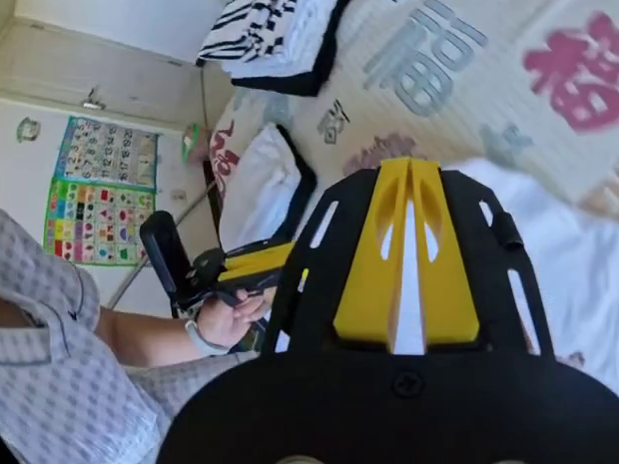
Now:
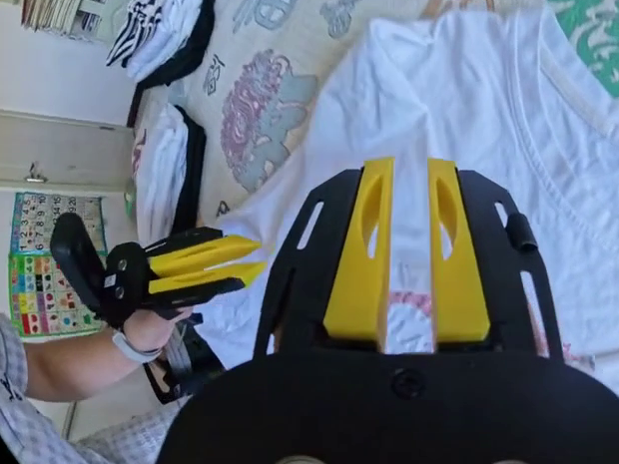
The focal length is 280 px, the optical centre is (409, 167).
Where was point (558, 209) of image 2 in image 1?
[613, 381]
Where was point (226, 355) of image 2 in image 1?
hidden
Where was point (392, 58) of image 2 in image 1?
[546, 231]
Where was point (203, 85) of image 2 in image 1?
[317, 125]
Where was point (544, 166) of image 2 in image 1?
[618, 356]
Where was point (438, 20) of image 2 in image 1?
[598, 219]
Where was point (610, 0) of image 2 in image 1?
out of view
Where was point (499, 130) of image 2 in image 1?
[603, 325]
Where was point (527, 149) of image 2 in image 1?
[614, 343]
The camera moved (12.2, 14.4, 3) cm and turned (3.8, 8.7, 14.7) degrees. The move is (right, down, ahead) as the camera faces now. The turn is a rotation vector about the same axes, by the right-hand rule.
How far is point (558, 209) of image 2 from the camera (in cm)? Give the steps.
Match in image 1: (613, 381)
Lens distortion: too large to triangulate
Depth ≈ 17.5 cm
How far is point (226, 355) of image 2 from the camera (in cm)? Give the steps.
Match in image 1: hidden, so can't triangulate
Depth ≈ 33.8 cm
